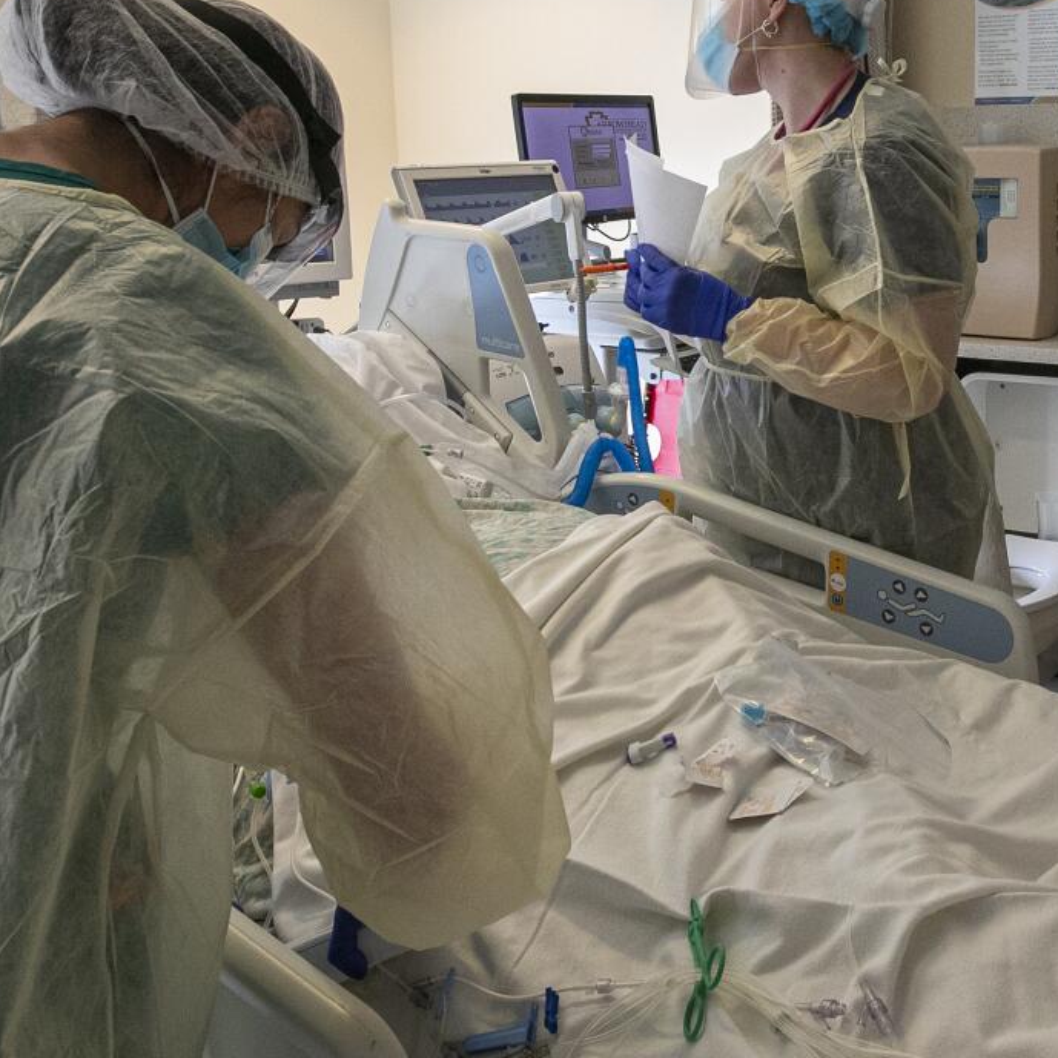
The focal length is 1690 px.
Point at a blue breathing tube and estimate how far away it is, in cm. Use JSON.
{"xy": [613, 444], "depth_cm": 250.7}
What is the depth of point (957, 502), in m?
2.21
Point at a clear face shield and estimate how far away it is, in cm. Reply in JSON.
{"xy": [724, 3], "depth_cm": 224.9}
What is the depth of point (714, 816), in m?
1.58
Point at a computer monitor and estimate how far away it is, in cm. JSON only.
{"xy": [490, 204], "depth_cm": 274.0}
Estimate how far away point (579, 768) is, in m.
1.69
